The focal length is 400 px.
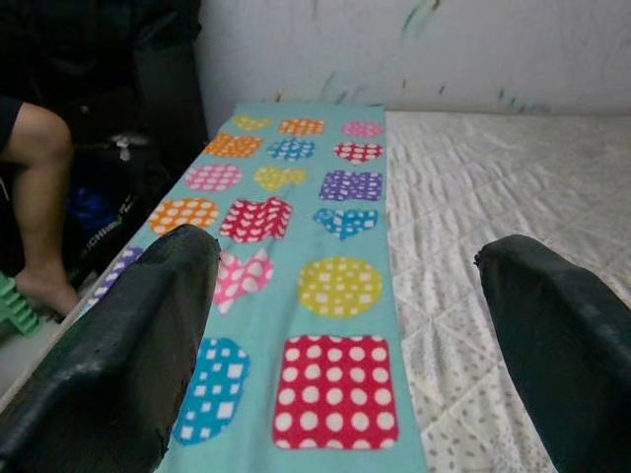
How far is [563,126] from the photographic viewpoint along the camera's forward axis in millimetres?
1172

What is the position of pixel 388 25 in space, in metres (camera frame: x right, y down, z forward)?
(0.223, -0.628, 1.188)

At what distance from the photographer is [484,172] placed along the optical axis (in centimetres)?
92.5

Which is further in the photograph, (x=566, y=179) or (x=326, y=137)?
(x=326, y=137)

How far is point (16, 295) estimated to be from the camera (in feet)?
3.240

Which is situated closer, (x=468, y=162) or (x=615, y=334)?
(x=615, y=334)

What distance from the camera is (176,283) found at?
0.237 feet

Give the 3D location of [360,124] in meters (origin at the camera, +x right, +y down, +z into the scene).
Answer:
(0.133, -0.318, 1.163)

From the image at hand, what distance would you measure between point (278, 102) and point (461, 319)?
0.989 metres

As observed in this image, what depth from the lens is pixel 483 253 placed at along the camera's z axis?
0.104m

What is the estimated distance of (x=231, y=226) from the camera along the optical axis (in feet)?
2.422

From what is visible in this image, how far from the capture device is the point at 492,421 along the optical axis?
1.430 ft

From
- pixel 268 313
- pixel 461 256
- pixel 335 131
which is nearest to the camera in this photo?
pixel 268 313

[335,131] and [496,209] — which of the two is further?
[335,131]

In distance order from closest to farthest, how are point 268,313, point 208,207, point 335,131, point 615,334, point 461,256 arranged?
point 615,334 → point 268,313 → point 461,256 → point 208,207 → point 335,131

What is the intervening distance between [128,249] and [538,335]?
0.698m

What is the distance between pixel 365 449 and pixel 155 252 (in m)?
0.403

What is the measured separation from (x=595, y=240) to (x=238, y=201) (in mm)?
673

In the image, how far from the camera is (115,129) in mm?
1062

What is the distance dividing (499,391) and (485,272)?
0.439m

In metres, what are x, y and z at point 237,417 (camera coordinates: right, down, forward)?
(-0.086, 0.203, 0.434)

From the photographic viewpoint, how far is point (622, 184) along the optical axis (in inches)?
34.44

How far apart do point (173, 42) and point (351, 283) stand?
773 millimetres
